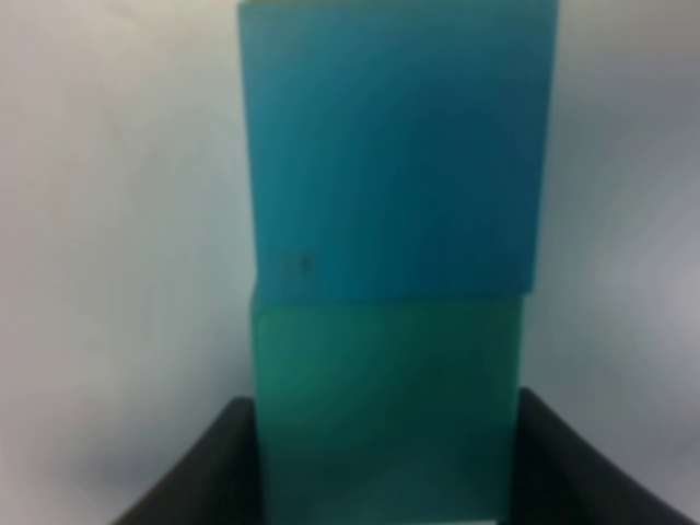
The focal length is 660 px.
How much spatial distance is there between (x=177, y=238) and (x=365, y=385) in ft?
0.154

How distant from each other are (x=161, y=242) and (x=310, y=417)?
4.5 cm

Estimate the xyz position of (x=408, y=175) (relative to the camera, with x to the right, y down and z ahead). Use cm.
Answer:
(0.9, -1.4, 10.3)

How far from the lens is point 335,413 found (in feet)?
0.377

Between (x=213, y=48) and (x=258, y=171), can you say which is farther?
(x=213, y=48)

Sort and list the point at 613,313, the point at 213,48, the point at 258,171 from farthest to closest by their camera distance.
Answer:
the point at 613,313, the point at 213,48, the point at 258,171

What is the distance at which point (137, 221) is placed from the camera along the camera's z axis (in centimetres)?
12.8

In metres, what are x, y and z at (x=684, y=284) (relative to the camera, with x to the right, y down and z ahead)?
(0.072, 0.005, 0.146)

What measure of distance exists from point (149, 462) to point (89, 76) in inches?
2.66

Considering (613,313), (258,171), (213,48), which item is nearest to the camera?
(258,171)

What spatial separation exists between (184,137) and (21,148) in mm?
29

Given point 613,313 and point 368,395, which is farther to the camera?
point 613,313

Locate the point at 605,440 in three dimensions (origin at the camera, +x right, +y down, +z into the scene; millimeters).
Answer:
(40, 28, 106)

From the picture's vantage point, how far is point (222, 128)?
12.4cm

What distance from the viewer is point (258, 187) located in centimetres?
10.0

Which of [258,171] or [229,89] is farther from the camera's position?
[229,89]

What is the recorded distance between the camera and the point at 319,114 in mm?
99

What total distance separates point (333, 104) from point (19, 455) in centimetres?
10.0

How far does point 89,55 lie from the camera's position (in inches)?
4.65

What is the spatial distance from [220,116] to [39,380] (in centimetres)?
6.5

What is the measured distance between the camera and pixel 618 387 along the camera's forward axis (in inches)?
5.97

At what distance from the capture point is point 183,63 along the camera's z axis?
4.74 inches

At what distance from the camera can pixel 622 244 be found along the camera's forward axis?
0.141m
